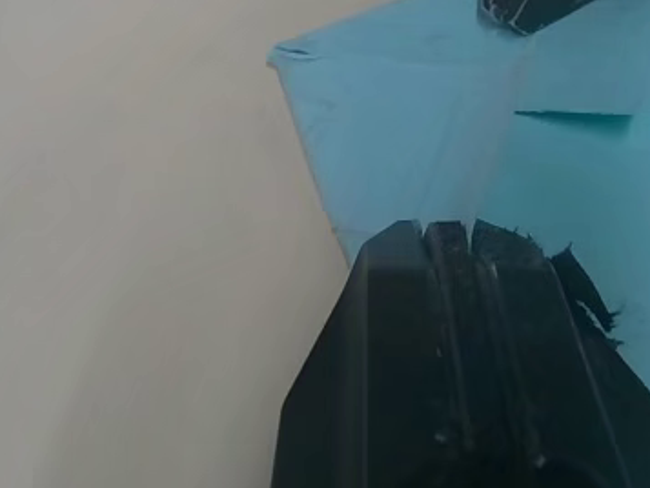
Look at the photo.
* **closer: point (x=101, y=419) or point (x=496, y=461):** Point (x=496, y=461)
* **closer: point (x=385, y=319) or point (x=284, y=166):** Point (x=385, y=319)
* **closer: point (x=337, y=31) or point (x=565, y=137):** Point (x=565, y=137)
